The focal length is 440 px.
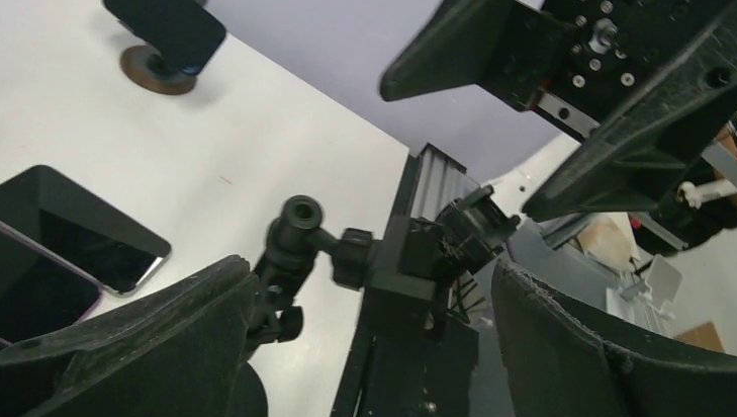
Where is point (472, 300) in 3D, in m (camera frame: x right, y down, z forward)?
(0.148, 0.129, 0.614)

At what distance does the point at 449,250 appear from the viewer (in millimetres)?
519

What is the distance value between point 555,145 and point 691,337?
7.363 feet

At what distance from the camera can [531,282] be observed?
11.1 centimetres

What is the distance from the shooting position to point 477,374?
53.0 centimetres

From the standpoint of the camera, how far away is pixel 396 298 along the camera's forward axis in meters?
0.155

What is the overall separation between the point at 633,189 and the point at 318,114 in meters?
0.582

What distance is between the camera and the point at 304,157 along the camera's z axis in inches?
25.04

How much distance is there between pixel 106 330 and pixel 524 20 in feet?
0.742

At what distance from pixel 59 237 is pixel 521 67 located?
0.397 metres

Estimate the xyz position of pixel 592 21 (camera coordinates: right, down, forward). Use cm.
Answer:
(10.8, -9.0, 20.7)

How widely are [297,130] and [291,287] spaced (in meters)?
0.476

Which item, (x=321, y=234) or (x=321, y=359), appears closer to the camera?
(x=321, y=234)

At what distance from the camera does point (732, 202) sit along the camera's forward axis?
1.229 meters

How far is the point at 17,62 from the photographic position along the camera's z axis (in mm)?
493

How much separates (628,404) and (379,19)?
72.6 cm

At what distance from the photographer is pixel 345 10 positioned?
71.1cm

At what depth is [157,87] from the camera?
56.8 cm

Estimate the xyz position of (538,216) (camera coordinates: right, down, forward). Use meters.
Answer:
(0.065, 0.003, 0.164)

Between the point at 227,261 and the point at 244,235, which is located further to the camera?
the point at 244,235

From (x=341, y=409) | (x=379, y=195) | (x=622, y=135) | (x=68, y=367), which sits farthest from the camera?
(x=379, y=195)

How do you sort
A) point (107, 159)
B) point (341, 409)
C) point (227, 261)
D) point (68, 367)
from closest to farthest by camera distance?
point (68, 367), point (227, 261), point (341, 409), point (107, 159)

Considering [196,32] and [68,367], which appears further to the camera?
[196,32]
